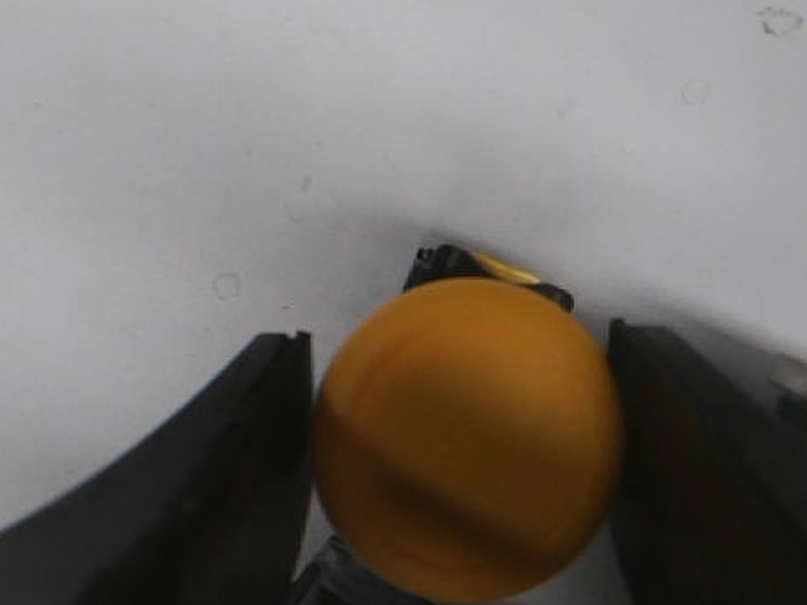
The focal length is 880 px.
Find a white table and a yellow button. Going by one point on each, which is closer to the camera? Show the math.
White table: at (419, 8), depth ≈ 18.4 cm
Yellow button: at (470, 437), depth ≈ 10.6 cm
Comparison: 10.6 < 18.4
Answer: yellow button
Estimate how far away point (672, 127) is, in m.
0.186
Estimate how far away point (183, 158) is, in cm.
18.0
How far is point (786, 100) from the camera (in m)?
0.188
